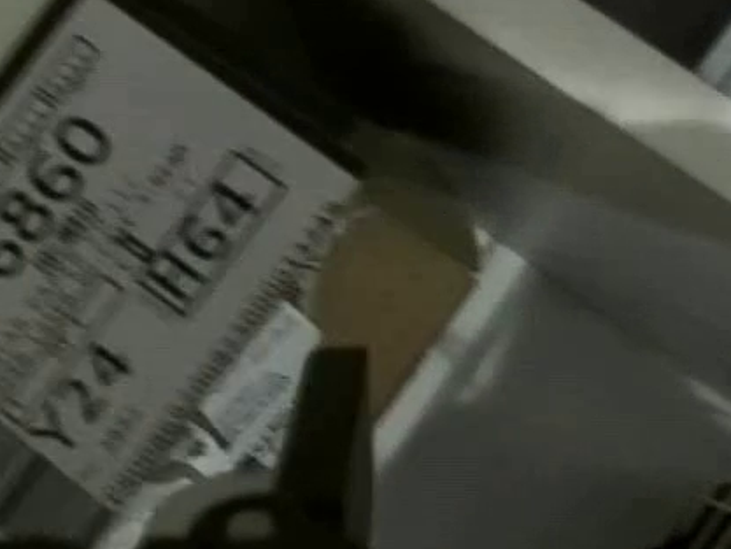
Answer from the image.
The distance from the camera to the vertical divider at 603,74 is 0.261 m.
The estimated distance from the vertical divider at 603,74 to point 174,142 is 0.089 m.
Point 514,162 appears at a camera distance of 0.369 m.
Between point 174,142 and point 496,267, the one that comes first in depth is point 174,142.
